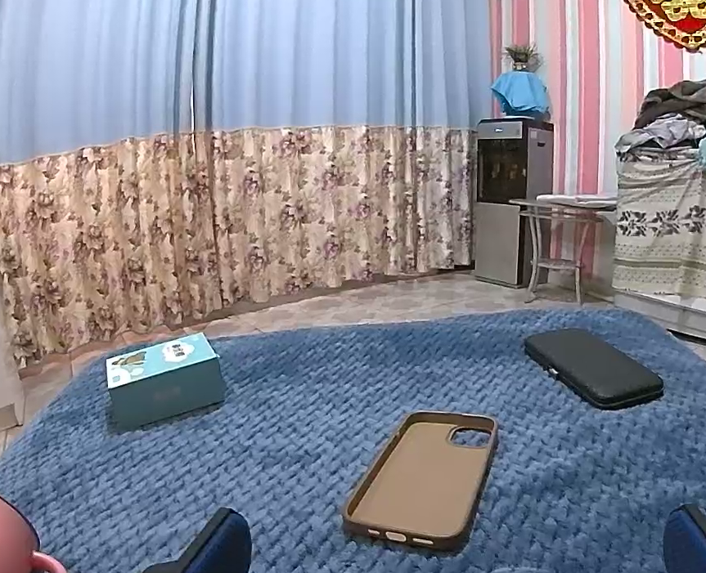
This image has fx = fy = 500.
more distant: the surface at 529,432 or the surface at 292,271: the surface at 292,271
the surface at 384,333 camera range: 58 centimeters
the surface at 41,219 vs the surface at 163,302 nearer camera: the surface at 41,219
